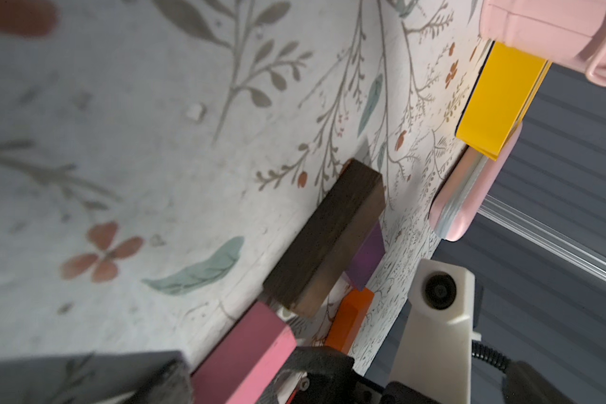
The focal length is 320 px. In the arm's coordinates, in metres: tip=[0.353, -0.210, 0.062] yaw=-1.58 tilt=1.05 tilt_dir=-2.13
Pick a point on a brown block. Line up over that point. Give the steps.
Brown block: at (300, 281)
Spot straight below the gripper: (244, 295)
Gap right in the image ≈ 0.015 m
Gap up in the image ≈ -0.003 m
Image right, in the arm's axes = (cos(yaw), sin(yaw)) = (cos(-1.58), sin(-1.58)) = (-0.009, -1.000)
Image up, in the arm's axes = (-sin(yaw), cos(yaw)) = (1.000, -0.009)
Move = gap right × image right + gap up × image up = 0.015 × (-0.009, -1.000) + (-0.003) × (1.000, -0.009) = (-0.003, -0.015) m
New position = tip + move = (0.353, -0.210) + (-0.003, -0.015) = (0.350, -0.225) m
Distance to move = √((-0.003)² + (-0.015)²) = 0.015 m
Already lined up (within 0.02 m)? 0.015 < 0.02, so yes
